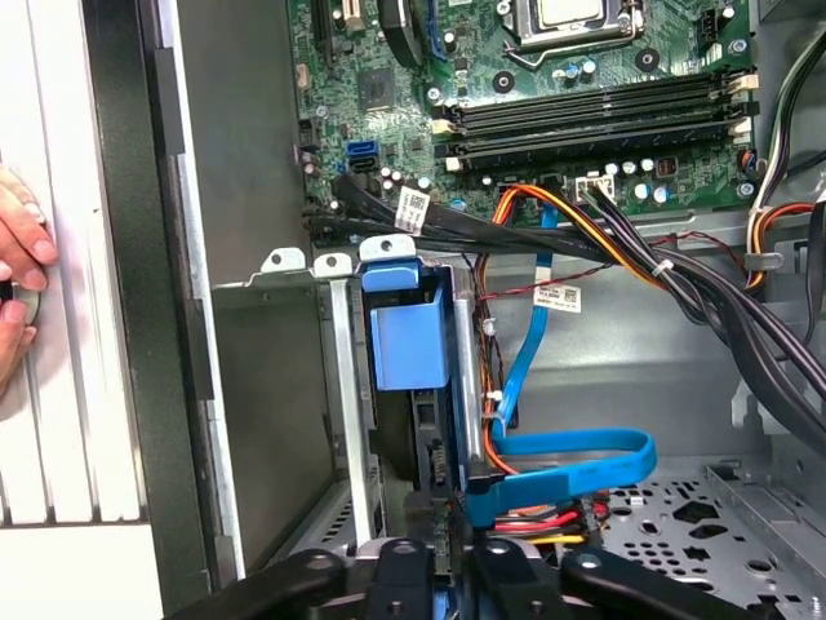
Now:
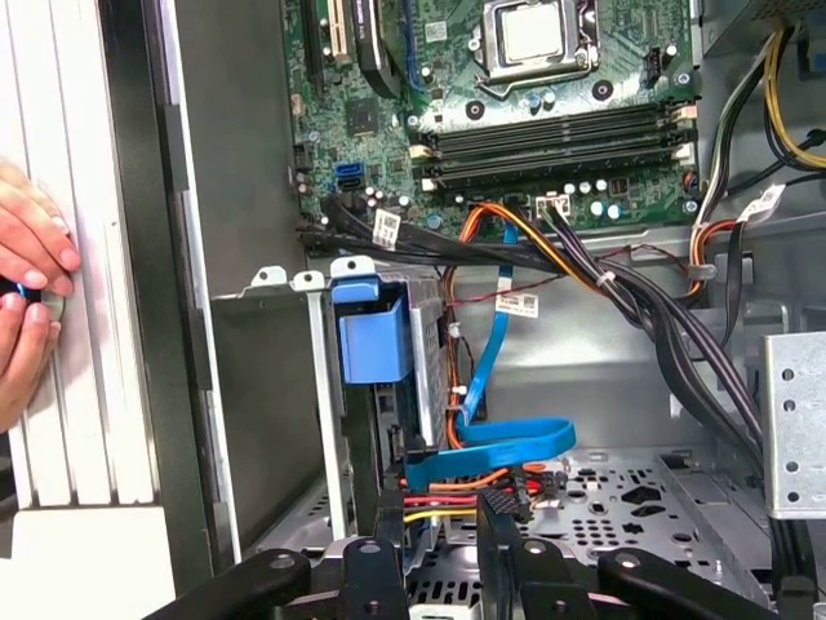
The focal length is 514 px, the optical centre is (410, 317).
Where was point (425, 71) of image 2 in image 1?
[448, 37]
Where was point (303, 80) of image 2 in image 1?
[310, 49]
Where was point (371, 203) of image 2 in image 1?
[386, 185]
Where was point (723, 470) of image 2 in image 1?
[780, 483]
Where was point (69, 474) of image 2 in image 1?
[45, 489]
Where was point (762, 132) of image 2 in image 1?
[824, 107]
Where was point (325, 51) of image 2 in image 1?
[335, 14]
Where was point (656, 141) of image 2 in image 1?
[708, 116]
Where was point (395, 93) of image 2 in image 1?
[417, 59]
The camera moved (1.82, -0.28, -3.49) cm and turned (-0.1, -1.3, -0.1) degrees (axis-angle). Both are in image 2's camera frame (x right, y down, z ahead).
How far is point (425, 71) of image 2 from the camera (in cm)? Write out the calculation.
Same point in image 1: (448, 37)
Lens distortion: small
With the camera's turn undone = (448, 37) rotated by (0.1, 1.3, 0.1) degrees = (460, 35)
Shift in y = 35 - 71 = -36 px
Pixels from centre = 35 - 317 = -282 px
Depth = (focal length * move down - pixels from centre * move ahead) / shift = (514 * (-0.28) - (-282) * (-3.49)) / (-36) = (-143.92 - 984.18) / (-36) = -1128.1 / (-36) = 31.3 cm
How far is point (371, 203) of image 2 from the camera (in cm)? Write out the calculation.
Same point in image 1: (386, 185)
Lens distortion: small
With the camera's turn undone = (386, 185) rotated by (0.1, 1.3, 0.1) degrees = (398, 184)
Shift in x = 398 - 371 = 27 px
Pixels from centre = 398 - 410 = -12 px
Depth = (focal length * move right - pixels from centre * move ahead) / shift = (514 * 1.82 - (-12) * (-3.49)) / 27 = (935.48 - 41.88) / 27 = 893.6 / 27 = 33.1 cm
